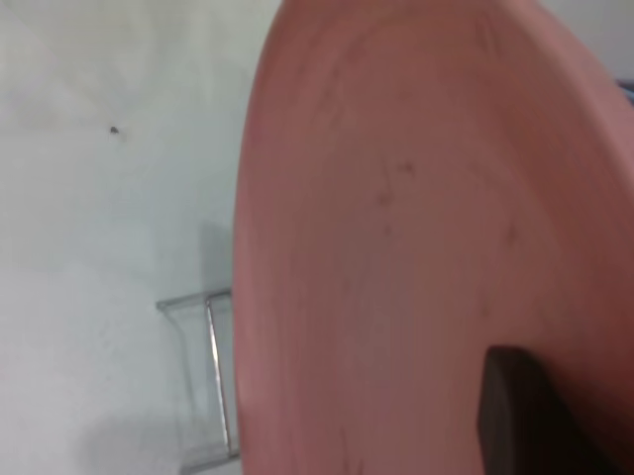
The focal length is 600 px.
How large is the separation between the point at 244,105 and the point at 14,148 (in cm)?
13.5

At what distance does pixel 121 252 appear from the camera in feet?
1.095

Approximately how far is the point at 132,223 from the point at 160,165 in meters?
0.039

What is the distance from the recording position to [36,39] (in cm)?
34.8

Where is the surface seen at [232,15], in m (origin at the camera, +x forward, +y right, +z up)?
(0.399, -0.052, 0.150)

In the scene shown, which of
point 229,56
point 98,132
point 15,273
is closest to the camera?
point 15,273

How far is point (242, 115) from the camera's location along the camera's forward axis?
0.382m

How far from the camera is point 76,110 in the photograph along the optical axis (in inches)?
13.62

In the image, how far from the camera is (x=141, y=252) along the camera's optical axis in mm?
338

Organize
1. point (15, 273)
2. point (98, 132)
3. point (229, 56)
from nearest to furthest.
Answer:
point (15, 273), point (98, 132), point (229, 56)

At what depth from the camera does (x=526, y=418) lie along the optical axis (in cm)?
9.7

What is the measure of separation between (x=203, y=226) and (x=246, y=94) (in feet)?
0.309

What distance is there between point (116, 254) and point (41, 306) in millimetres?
46

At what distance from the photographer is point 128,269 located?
333 millimetres

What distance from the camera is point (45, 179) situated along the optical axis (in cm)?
33.0

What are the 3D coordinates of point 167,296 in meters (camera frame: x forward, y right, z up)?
(0.336, -0.080, -0.030)

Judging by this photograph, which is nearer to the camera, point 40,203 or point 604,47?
point 40,203

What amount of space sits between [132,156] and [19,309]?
103 millimetres

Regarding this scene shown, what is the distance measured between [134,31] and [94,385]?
0.694ft

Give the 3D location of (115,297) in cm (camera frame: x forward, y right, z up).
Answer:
(32.7, -10.6, -3.0)

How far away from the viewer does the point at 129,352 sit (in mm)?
322

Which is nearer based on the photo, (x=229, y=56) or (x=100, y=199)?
(x=100, y=199)

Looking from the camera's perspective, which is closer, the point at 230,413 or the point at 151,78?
the point at 230,413
